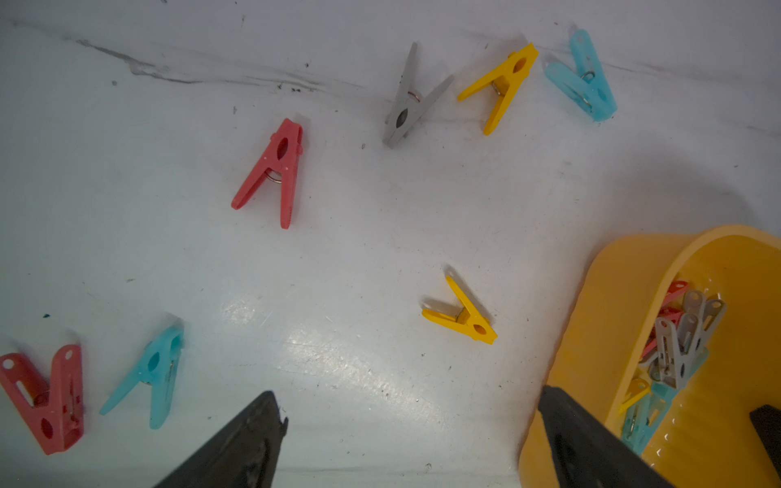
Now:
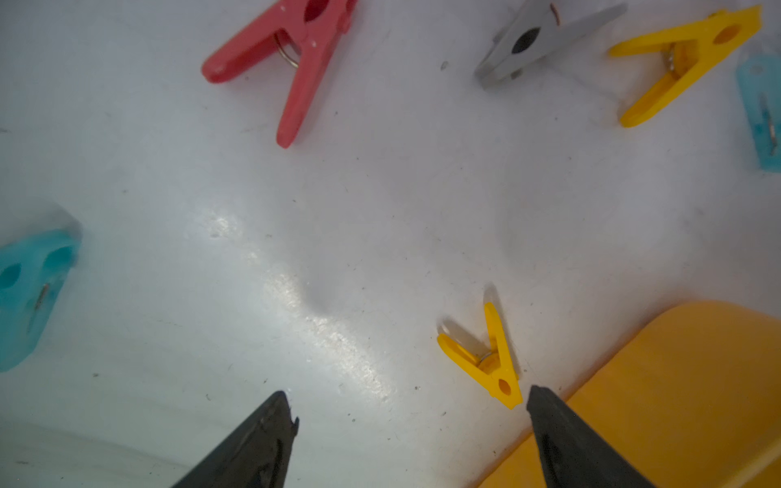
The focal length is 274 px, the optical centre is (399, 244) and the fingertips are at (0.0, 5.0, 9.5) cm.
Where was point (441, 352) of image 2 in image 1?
[429, 321]
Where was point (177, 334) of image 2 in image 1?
[253, 371]
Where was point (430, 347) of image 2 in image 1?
[420, 322]
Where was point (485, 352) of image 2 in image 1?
[459, 311]
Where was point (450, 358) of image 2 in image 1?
[436, 323]
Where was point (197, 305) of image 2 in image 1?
[260, 346]
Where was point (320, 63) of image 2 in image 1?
[293, 175]
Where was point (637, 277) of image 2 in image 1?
[546, 221]
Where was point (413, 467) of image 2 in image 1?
[443, 418]
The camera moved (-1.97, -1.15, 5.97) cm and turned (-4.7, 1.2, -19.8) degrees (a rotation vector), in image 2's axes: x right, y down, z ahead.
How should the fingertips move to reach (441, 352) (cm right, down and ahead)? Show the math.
In image 1: (429, 321)
Lens distortion: small
Without the rotation = (429, 321) rotated by (4.7, -1.2, 19.8) degrees = (399, 302)
Disparity in y = 302 − 352 = -50 px
Pixels from centre = 302 − 244 = 58 px
Depth = (focal length × move down − pixels from centre × move ahead) ÷ disparity = (274 × (-1.15) − 58 × 5.97) ÷ (-50) = (-315.1 − 346.26) ÷ (-50) = -661.36 ÷ (-50) = 13.2 cm
Right of the camera ≈ 2.0 cm
Down from the camera ≈ 4.9 cm
From the fingertips = (right, down, depth) − fingertips = (2.0, 4.9, 13.2) − (0.0, 5.0, 9.5) = (2.0, -0.1, 3.7) cm
Would closing now pinch that exact spot? no
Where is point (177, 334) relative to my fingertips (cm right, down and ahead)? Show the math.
In image 1: (253, 371)
Lens distortion: small, but non-square pixels can throw off triangulation
Estimated depth ≈ 11.7 cm
Right of the camera ≈ -9.6 cm
Down from the camera ≈ 3.6 cm
From the fingertips = (right, down, depth) − fingertips = (-9.6, 3.6, 11.7) − (0.0, 5.0, 9.5) = (-9.6, -1.4, 2.2) cm
Would closing now pinch that exact spot? no
